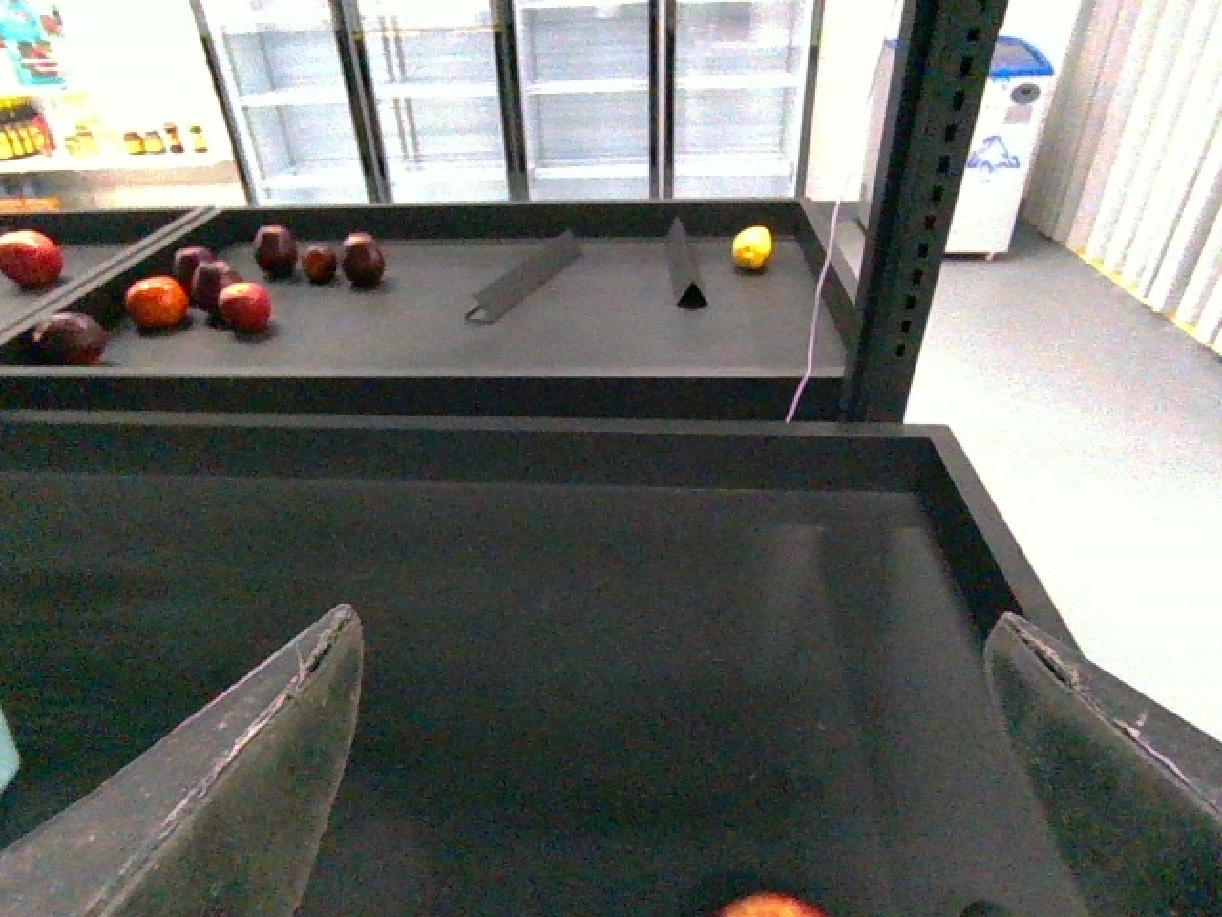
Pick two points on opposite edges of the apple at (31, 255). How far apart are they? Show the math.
Physical span ≈ 10.1 cm
Edges: (31, 232), (31, 287)
Span in pixels = 287 - 232 = 55 px
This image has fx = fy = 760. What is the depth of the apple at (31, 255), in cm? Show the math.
Depth = focal length * physical span / span in pixels = 760 * 10.1 / 55 = 139.6 cm
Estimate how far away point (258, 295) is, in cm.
119.2
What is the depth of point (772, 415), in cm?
88.9
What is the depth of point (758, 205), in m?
1.470
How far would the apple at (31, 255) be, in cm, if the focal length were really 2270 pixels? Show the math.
Depth = focal length * physical span / span in pixels = 2270 * 10.1 / 55 = 416.9 cm
